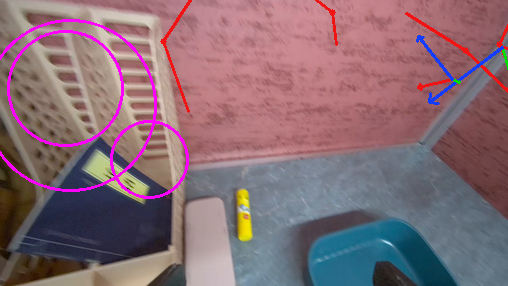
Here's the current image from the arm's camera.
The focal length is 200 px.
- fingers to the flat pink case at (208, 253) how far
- About 10.5 inches
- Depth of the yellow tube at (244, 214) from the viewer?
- About 15.1 inches
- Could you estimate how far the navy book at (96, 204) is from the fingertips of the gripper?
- About 10.8 inches
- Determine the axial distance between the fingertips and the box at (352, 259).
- About 7.9 inches
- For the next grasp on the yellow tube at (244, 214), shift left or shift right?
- Left
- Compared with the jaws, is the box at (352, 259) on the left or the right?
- Right
